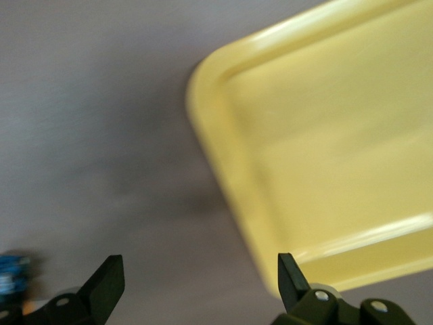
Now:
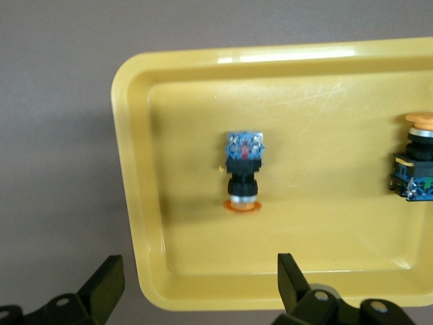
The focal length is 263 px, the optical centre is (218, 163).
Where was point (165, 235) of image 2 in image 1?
[279, 231]
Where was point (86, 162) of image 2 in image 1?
[178, 187]
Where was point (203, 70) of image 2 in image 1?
[292, 43]
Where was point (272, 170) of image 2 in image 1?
[386, 129]
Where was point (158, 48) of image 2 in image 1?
[223, 34]
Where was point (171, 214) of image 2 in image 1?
[281, 209]
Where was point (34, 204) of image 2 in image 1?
[140, 242]
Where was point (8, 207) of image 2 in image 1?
[116, 251]
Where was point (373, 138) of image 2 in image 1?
out of view
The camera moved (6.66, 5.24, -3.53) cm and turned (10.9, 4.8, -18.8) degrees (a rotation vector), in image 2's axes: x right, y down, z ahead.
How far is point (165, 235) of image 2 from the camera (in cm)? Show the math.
Match in image 1: (279, 231)
Lens distortion: small
With the camera's turn undone = (279, 231) rotated by (-10.9, -4.8, 18.8) degrees = (225, 300)
Disparity in y = 300 - 235 = 65 px
Pixels from centre = 300 - 163 = 137 px
Depth = (focal length · move down - pixels from centre · move ahead) / disparity = (263 · 5.24 - 137 · (-3.53)) / 65 = (1378.12 - (-483.61)) / 65 = 1861.73 / 65 = 28.6 cm
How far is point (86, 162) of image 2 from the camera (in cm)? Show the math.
Match in image 1: (178, 187)
Lens distortion: small
With the camera's turn undone = (178, 187) rotated by (-10.9, -4.8, 18.8) degrees = (139, 220)
Disparity in y = 220 - 162 = 58 px
Pixels from centre = 220 - 163 = 57 px
Depth = (focal length · move down - pixels from centre · move ahead) / disparity = (263 · 5.24 - 57 · (-3.53)) / 58 = (1378.12 - (-201.21)) / 58 = 1579.33 / 58 = 27.2 cm
